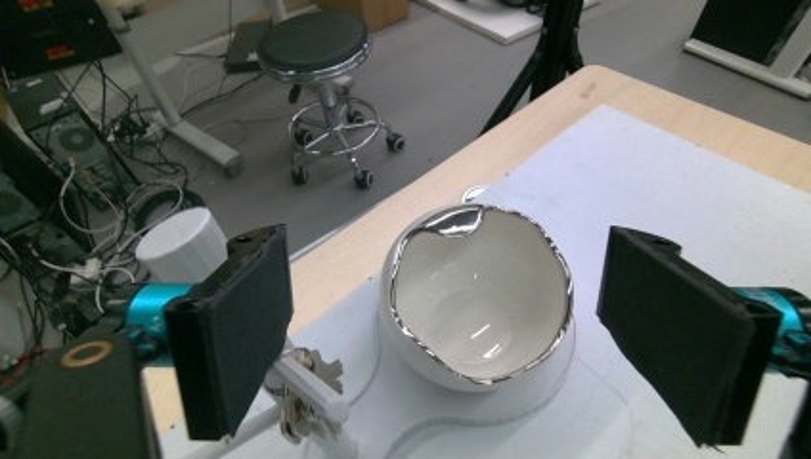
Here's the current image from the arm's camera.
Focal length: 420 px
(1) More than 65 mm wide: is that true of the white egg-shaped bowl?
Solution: Yes.
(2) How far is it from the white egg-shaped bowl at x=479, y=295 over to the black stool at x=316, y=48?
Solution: 962 mm.
